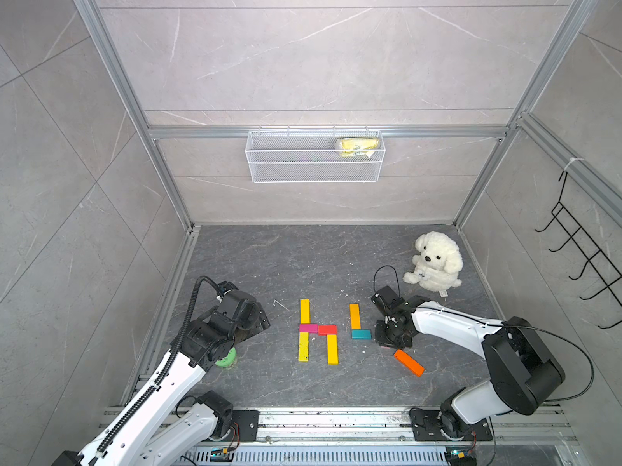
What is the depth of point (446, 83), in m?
0.837
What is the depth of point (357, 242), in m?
1.167
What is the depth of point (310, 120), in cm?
91.9
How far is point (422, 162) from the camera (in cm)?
104.5
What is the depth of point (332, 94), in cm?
85.9
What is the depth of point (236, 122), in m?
0.922
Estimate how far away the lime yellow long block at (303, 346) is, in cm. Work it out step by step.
True size ≈ 8.8 cm
Edge pixels: (303, 332), (303, 360)
Apparent size = 360 − 332 = 28 px
Focal length ≈ 280 px
Depth = focal length × true size ÷ apparent size = 280 × 8.8 ÷ 28 = 88.0 cm
